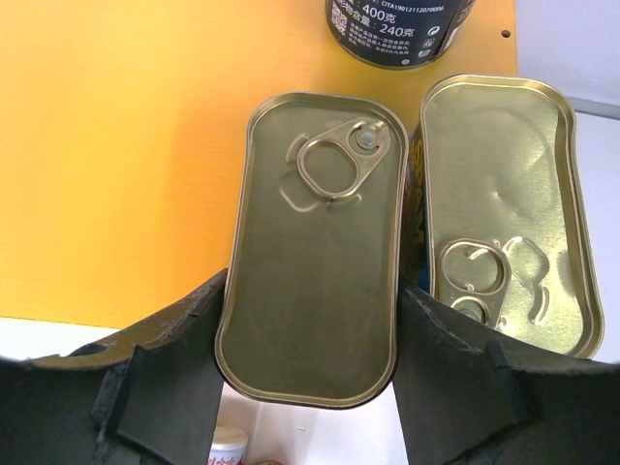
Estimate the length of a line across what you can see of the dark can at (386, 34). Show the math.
Real span ≈ 6.0 cm
Opposite edges: (332, 34), (455, 34)
Apparent span = 455 - 332 = 123 px
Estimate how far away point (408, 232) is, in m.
0.146
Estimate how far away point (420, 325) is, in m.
0.096
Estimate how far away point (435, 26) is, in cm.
16.7
